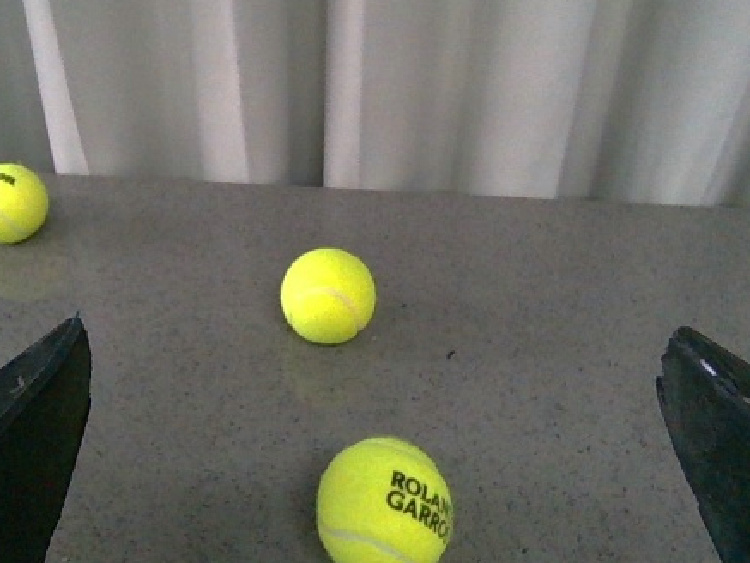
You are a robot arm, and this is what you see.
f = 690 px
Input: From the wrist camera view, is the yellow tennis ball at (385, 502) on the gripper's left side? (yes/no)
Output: no
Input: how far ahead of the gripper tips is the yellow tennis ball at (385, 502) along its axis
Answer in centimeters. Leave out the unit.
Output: 12.5
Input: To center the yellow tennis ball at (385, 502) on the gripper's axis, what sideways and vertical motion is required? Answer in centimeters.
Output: right by 2.8; down by 21.5
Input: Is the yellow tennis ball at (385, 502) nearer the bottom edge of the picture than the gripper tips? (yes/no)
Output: yes
